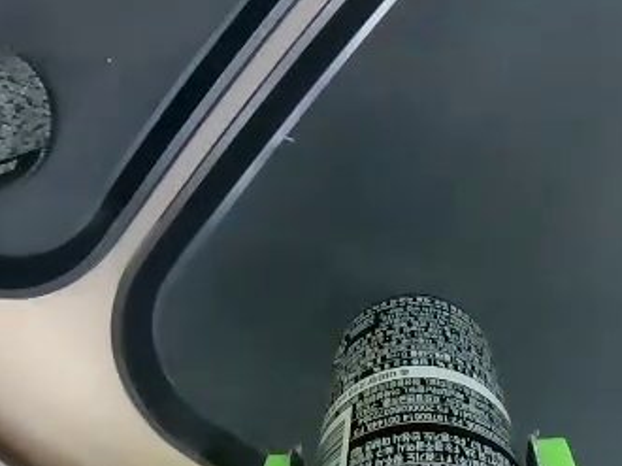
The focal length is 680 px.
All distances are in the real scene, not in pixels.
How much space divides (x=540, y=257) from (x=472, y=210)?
34 millimetres

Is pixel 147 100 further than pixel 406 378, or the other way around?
pixel 147 100

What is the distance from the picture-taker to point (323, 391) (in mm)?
271

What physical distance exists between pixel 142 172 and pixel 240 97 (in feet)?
0.151

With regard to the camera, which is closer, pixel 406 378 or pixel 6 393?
pixel 406 378

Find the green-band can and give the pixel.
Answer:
(413,440)

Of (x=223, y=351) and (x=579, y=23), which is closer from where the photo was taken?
(x=579, y=23)

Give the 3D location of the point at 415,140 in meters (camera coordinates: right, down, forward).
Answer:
(0.038, -0.034, 0.247)

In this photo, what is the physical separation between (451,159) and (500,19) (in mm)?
55

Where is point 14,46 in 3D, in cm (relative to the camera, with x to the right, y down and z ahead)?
(-11.4, -7.2, 23.9)

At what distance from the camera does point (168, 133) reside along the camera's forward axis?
24.7 cm

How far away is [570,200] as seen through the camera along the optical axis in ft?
0.824

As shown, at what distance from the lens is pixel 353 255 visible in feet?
0.844

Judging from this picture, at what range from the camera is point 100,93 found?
0.243 meters

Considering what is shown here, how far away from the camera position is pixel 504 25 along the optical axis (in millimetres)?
236

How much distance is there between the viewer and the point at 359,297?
0.857 feet

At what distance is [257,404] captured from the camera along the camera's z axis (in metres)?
0.272

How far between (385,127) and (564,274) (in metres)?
0.093
